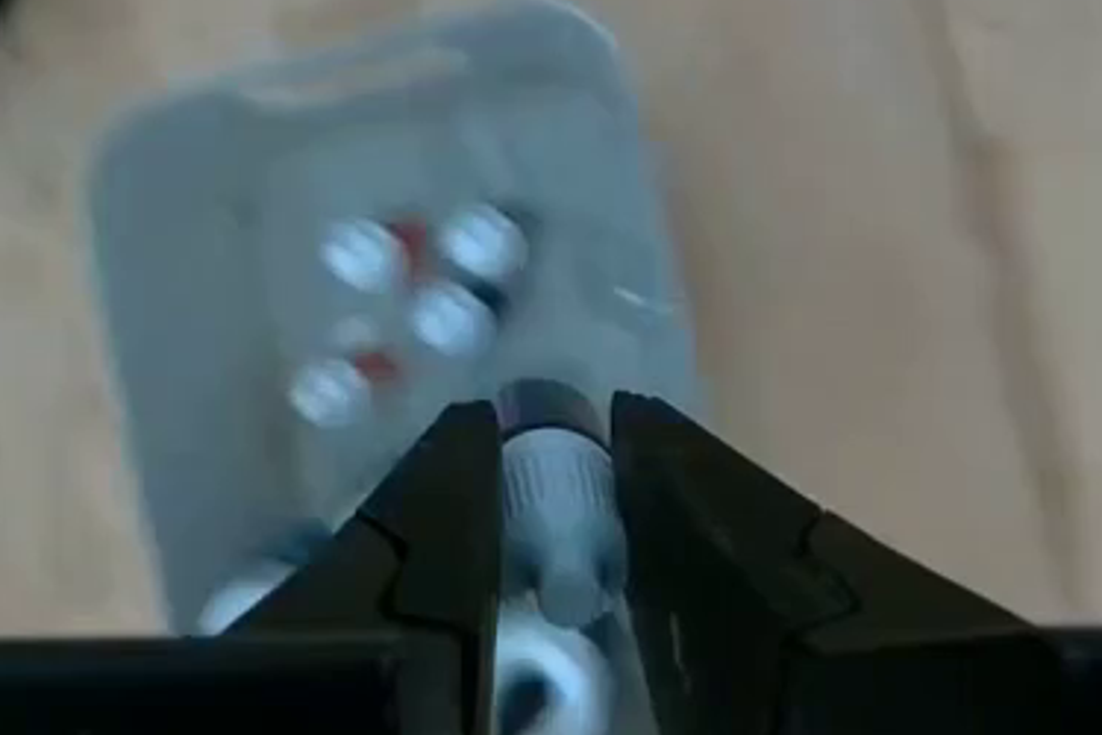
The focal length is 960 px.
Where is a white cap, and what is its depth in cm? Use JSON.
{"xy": [480, 236], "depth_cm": 28.3}
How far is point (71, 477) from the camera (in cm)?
33.1
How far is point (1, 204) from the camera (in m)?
0.33
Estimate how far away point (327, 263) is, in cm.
29.8
